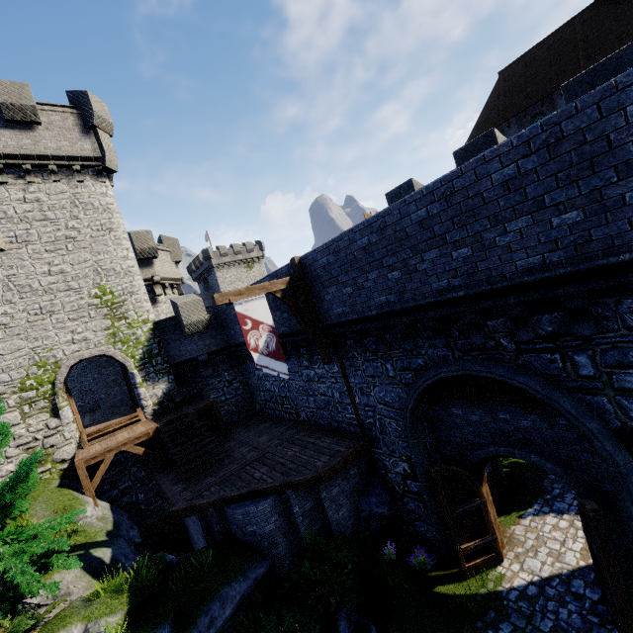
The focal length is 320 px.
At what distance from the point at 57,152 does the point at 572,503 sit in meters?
27.0

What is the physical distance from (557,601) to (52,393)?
20194 millimetres

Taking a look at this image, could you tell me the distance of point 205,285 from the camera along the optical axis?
193ft

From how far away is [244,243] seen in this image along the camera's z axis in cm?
5681

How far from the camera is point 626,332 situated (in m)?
5.51

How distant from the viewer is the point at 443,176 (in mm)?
6719

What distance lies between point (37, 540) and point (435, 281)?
11938 millimetres

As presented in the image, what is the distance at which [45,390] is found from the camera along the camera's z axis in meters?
14.8

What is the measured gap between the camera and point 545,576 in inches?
350

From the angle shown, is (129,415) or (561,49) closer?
(129,415)

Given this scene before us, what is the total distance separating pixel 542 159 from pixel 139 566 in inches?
530

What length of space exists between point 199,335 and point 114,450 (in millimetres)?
6674

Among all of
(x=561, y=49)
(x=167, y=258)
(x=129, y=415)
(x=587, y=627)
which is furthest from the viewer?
(x=561, y=49)

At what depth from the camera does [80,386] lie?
29.8 metres

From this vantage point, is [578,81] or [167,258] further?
[167,258]

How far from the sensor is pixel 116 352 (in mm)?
16500

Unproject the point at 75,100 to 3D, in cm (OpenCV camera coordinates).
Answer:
(-1288, -1155, 1692)

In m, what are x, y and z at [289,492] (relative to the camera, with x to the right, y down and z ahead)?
(-0.88, 5.66, 10.20)

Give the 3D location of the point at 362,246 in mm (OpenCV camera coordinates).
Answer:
(1299, -1969, 8938)

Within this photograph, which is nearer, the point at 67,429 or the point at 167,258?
the point at 67,429

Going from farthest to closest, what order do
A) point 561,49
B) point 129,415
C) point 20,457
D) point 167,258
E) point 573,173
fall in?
point 561,49 > point 167,258 > point 129,415 > point 20,457 > point 573,173

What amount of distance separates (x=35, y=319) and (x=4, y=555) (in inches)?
427

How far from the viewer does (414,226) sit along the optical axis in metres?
7.53
